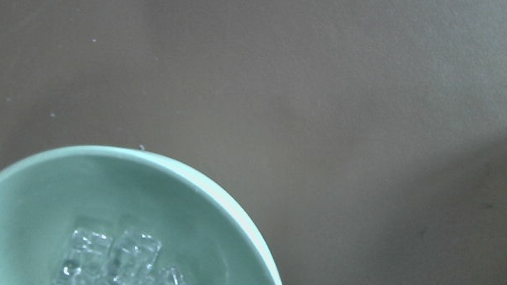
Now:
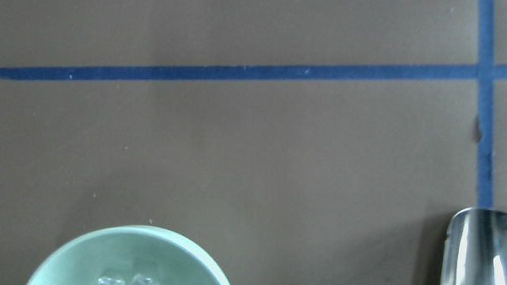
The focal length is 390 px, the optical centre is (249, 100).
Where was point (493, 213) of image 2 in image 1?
out of view
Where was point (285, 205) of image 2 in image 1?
[341, 114]
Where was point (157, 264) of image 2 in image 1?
[156, 208]
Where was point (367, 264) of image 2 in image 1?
[459, 191]
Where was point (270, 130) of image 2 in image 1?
[317, 2]
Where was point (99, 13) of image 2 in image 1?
out of view
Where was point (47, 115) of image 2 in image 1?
out of view
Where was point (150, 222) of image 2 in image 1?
[142, 147]
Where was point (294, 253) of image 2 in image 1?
[355, 181]
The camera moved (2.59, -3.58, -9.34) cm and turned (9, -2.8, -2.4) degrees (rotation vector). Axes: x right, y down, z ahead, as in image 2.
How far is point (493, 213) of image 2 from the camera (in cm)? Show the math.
In image 1: out of view, so can't triangulate
Estimated depth ≈ 25.2 cm
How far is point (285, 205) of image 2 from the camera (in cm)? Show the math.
In image 1: (341, 114)
Lens distortion: small
Corrected for the turn = (341, 114) rotated by (-9, 2.8, 2.4) degrees = (361, 181)
Shift in x = 361 − 285 = 76 px
Pixels from centre = 361 − 249 = 112 px
Depth = (focal length × move right − pixels from centre × move ahead) ÷ shift = (390 × 2.59 − 112 × (-9.34)) ÷ 76 = (1010.1 − (-1046.08)) ÷ 76 = 2056.18 ÷ 76 = 27.1 cm
